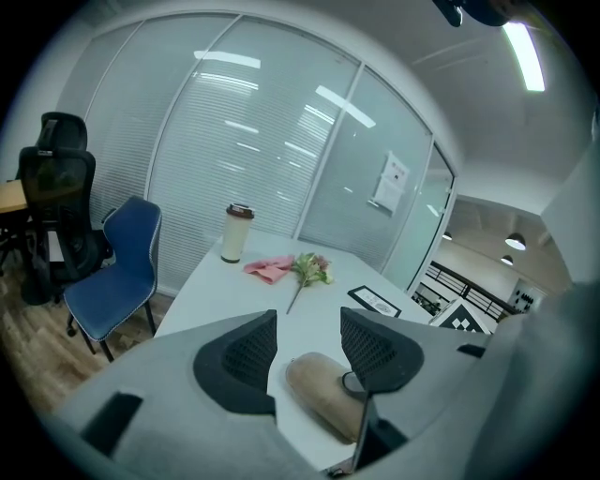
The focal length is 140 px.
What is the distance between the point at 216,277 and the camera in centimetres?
33.9

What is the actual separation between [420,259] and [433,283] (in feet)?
2.034

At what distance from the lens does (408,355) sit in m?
0.037

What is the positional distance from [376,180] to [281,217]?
831mm

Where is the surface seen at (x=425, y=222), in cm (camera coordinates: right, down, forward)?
(149.7, -21.7, 142.8)

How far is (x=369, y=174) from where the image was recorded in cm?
101.7

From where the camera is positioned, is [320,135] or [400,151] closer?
[320,135]

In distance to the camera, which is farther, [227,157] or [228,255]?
[227,157]

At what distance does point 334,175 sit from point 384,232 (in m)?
0.755

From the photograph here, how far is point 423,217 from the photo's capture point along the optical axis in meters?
1.384

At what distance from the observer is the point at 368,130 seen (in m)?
0.889

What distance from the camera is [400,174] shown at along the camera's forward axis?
3.571 ft

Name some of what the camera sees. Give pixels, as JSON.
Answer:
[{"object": "case", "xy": [322, 393]}]

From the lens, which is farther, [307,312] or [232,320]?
[307,312]

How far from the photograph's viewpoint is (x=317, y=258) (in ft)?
1.814

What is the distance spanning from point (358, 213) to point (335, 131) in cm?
64.1

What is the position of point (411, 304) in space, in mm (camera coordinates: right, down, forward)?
(536, 321, 573)

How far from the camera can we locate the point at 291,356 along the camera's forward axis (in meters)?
0.216
